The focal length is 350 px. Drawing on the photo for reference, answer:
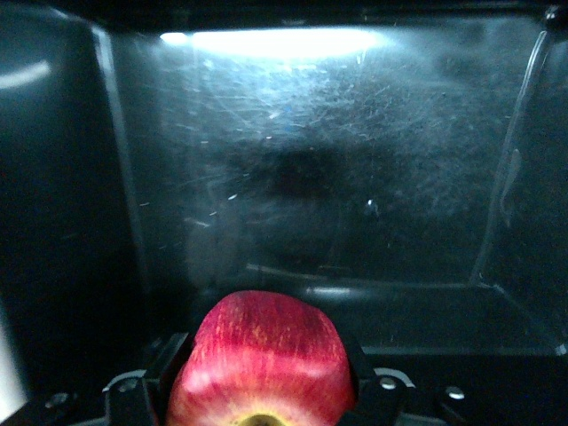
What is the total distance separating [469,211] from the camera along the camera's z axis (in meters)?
0.211

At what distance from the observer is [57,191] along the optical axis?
0.156 metres

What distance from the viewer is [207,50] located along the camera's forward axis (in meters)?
0.181

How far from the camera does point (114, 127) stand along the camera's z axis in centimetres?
19.4

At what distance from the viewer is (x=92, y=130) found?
0.583 feet

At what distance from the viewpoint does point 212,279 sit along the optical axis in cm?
23.0

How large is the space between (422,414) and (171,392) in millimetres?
81

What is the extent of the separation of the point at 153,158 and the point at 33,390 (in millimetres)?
126

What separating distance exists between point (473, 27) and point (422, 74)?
32 mm

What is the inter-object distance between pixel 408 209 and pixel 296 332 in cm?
12.2

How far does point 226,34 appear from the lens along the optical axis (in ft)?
0.585

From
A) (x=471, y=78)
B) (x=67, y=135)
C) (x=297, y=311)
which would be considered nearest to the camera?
(x=297, y=311)

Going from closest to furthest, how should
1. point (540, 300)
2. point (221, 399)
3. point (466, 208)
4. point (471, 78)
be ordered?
point (221, 399) < point (471, 78) < point (466, 208) < point (540, 300)

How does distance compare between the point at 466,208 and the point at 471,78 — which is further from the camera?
the point at 466,208

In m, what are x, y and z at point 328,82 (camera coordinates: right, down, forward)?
(0.023, -0.073, 0.186)

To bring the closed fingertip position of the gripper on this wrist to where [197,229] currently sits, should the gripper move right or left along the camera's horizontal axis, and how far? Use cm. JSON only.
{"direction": "left", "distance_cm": 4.6}

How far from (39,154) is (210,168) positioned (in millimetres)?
84

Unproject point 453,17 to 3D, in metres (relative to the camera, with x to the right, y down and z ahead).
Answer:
(0.084, -0.101, 0.173)

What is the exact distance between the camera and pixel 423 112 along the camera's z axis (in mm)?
190

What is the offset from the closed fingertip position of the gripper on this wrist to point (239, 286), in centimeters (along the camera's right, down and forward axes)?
(-2.2, -1.6, 6.7)

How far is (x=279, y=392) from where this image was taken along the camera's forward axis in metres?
0.108

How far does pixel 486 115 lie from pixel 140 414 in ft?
0.692

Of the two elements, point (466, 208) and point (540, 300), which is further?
point (540, 300)

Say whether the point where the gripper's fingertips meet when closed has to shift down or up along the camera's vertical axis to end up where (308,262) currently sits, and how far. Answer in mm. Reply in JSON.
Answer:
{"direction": "up", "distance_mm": 33}

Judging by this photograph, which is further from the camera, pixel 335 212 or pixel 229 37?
pixel 335 212

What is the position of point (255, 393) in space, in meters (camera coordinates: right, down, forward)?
(-0.010, 0.055, 0.107)

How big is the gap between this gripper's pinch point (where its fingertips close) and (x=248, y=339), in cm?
5.3
